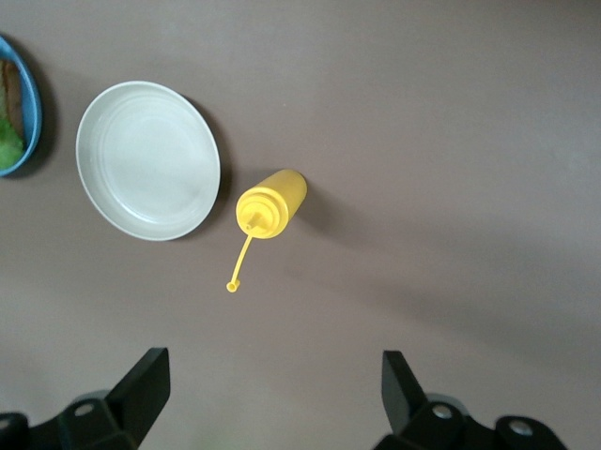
(1) From the wrist camera, does the yellow squeeze bottle show up left or right of the gripper?
Solution: Left.
(2) Find how much the yellow squeeze bottle is above or below the end effector axis, per the wrist camera. A rough figure will do.
Solution: 58 mm up.
(3) What advance is still needed to bring the fingertips level with the yellow squeeze bottle? A rough figure will do.
Solution: 155 mm.
